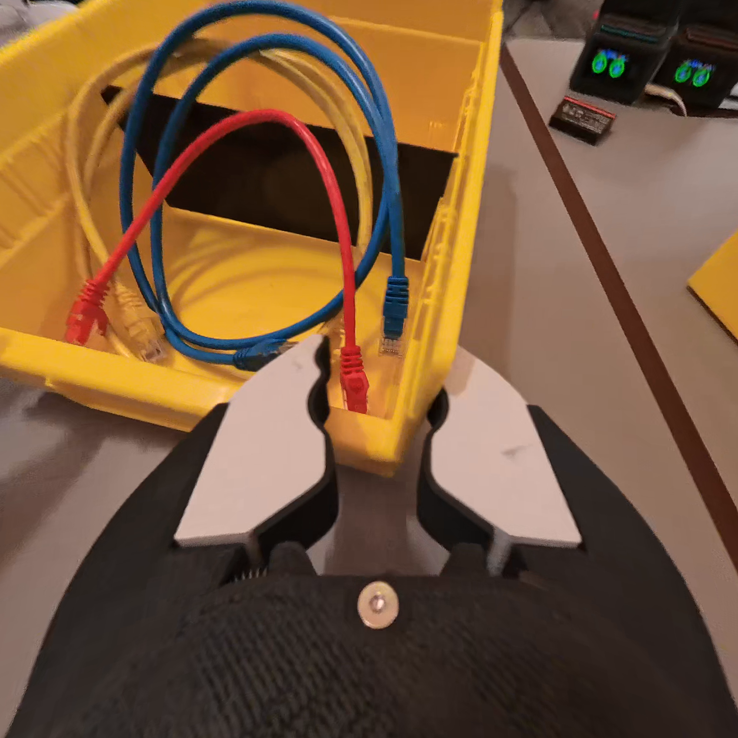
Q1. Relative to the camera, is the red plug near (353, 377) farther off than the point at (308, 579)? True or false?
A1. true

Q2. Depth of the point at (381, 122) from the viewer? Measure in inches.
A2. 5.5 inches.

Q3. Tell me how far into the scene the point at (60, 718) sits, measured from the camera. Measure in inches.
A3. Looks like 1.8 inches.

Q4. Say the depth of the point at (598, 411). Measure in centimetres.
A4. 19.6 centimetres from the camera.

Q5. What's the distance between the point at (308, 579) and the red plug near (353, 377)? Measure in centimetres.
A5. Roughly 10.3 centimetres in a straight line.

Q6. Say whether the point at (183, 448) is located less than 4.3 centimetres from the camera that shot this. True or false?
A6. false

